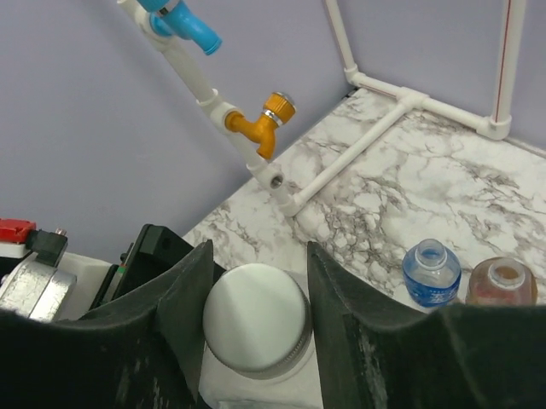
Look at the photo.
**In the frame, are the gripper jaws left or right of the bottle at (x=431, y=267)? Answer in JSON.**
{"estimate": "left"}

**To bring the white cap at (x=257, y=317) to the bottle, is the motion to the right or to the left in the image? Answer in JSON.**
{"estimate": "right"}

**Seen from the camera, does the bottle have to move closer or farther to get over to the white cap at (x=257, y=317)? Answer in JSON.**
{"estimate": "closer"}

